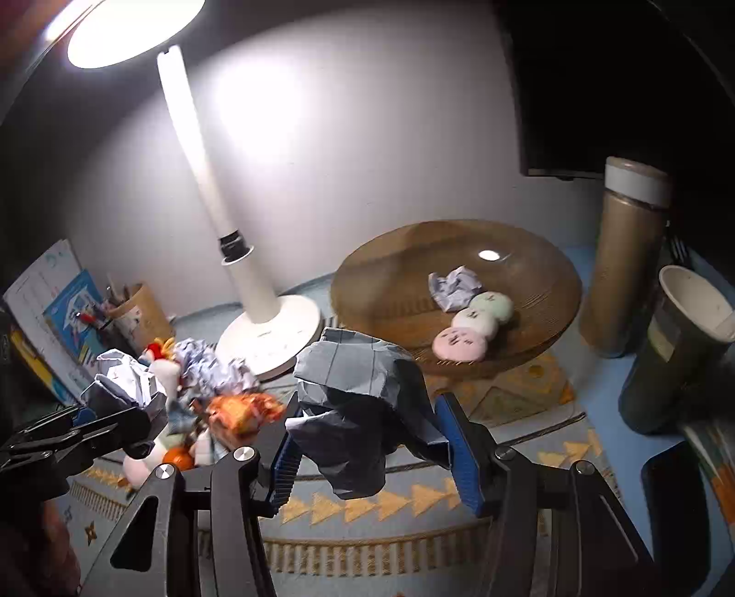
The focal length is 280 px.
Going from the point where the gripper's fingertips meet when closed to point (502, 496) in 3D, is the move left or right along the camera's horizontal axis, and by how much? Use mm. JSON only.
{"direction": "right", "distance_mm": 33}

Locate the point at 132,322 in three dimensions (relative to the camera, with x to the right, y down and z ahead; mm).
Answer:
(-406, -5, 359)

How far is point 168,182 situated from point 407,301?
40.7cm

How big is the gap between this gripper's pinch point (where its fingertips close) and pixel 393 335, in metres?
0.189

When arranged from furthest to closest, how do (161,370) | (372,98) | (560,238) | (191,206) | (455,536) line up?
(560,238), (191,206), (161,370), (372,98), (455,536)

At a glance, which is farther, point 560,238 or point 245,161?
point 560,238

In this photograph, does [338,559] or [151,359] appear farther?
[151,359]

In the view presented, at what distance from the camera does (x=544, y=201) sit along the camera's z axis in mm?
360

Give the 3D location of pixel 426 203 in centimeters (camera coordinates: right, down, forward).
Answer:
(7.9, -17.2, 37.1)

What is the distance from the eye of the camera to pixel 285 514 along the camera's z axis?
191 mm

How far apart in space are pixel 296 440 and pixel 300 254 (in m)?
0.363

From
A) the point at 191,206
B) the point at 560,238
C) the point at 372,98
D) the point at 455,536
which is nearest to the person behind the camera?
the point at 455,536

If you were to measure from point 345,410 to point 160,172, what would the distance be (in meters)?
0.460

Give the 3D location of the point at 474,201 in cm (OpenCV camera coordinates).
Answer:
(15.2, -18.1, 36.8)

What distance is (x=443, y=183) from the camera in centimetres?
35.3

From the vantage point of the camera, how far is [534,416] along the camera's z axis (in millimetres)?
213

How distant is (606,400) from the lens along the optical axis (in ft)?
0.643

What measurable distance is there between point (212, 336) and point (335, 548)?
1.222 feet

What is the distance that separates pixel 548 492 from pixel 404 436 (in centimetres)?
5.5

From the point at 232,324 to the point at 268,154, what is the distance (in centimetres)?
25.3

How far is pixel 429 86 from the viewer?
0.862ft

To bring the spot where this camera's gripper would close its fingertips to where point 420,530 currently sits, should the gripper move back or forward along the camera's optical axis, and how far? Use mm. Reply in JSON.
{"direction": "forward", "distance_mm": 37}

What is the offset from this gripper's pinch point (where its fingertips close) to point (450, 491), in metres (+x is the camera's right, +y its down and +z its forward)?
(0.060, 0.091, 0.056)

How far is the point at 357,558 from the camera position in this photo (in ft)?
0.515

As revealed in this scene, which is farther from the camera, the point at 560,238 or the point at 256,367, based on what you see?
the point at 560,238

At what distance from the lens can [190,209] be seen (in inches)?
13.58

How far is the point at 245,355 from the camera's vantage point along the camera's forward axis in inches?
13.20
